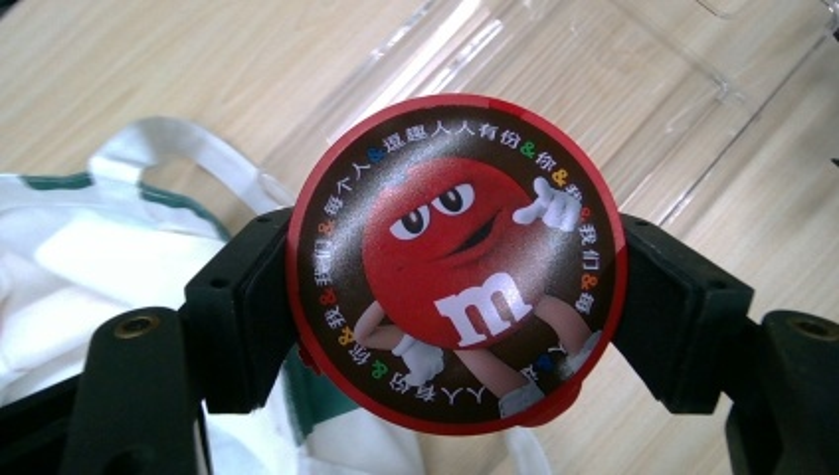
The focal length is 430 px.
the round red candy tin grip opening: 2.5 inches
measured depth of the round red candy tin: 3.1 inches
